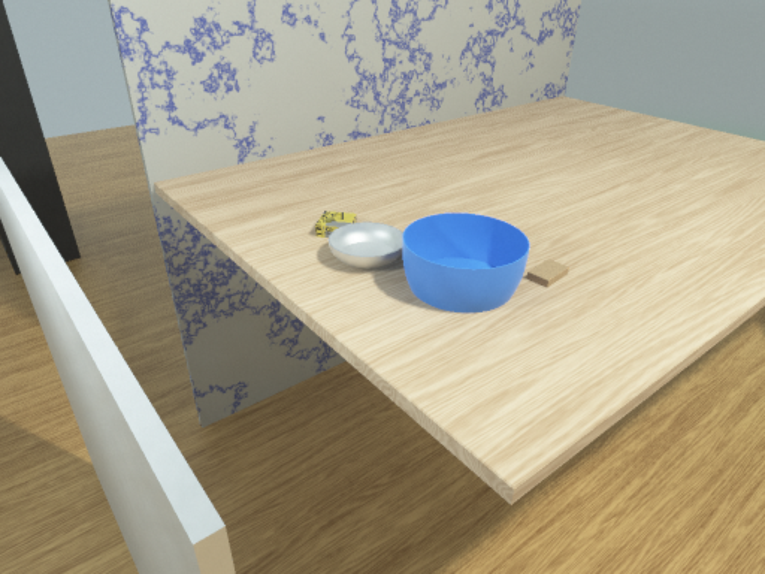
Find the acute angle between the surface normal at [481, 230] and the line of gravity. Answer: 86°
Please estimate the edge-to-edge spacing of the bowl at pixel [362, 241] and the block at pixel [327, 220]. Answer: 14 millimetres
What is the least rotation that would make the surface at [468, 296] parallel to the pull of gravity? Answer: 10°
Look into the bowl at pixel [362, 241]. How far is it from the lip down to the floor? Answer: 33 millimetres
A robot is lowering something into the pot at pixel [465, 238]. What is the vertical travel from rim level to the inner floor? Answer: 87 millimetres
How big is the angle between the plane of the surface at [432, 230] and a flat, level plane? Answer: 86°
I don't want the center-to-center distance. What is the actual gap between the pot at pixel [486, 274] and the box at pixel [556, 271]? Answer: 25 millimetres
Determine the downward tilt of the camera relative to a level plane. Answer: 31°
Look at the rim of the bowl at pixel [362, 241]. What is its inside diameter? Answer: 142 millimetres
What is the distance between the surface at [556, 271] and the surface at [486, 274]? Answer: 213 millimetres
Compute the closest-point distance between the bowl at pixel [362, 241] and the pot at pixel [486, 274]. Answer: 16 millimetres
